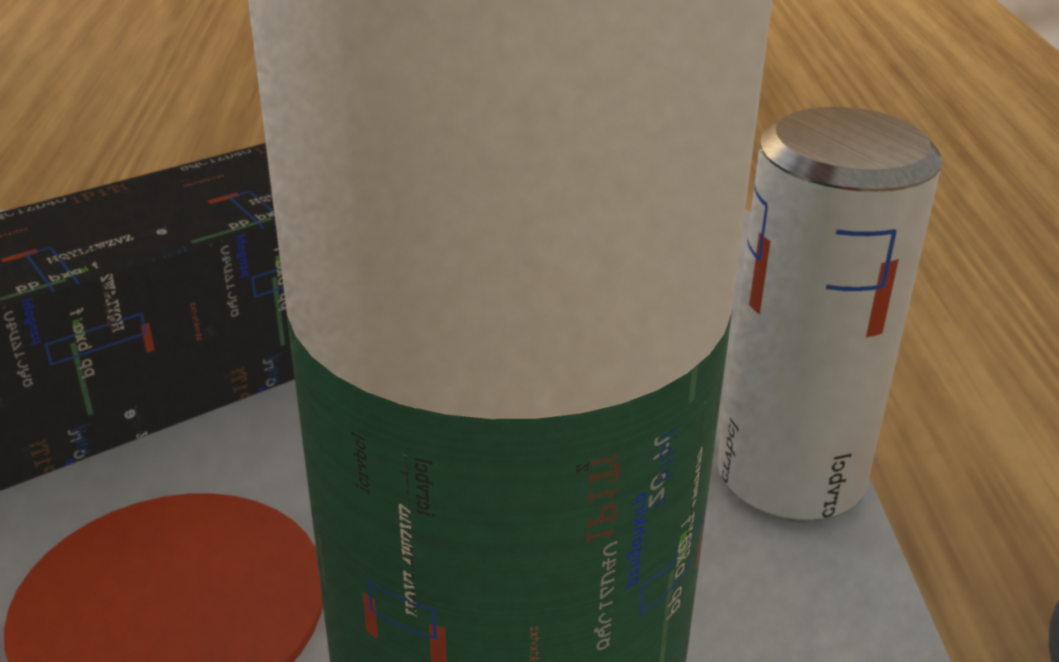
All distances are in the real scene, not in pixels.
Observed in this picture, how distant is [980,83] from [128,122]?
533 millimetres

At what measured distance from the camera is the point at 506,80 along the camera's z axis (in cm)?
16.0

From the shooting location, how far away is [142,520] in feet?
1.273

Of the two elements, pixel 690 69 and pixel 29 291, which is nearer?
pixel 690 69

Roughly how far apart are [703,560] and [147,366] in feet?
0.688

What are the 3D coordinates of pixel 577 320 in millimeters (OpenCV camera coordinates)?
(8, -2, 184)

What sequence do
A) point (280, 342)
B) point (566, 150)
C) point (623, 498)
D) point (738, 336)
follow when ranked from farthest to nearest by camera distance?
point (280, 342) > point (738, 336) > point (623, 498) > point (566, 150)

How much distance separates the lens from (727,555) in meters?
0.384

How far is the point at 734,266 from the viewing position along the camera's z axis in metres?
0.209

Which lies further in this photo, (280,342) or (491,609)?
(280,342)

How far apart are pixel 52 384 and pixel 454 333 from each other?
0.864ft

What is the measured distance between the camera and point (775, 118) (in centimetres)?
69.2

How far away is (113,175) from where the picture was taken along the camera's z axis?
2.023ft

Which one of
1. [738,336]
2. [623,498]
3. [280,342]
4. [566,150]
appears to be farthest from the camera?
[280,342]

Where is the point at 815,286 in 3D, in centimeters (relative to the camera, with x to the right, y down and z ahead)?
(8.5, -1.3, 34.2)

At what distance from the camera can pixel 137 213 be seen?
42.7cm

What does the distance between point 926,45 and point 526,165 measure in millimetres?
715

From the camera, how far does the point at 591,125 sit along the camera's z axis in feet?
0.542

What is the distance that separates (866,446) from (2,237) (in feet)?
1.017

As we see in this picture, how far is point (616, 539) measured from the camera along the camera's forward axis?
8.46 inches

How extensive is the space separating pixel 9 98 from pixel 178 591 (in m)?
0.457

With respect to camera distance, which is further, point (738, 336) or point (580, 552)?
point (738, 336)

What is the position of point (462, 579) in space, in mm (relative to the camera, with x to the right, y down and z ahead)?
(-13, 46, 215)
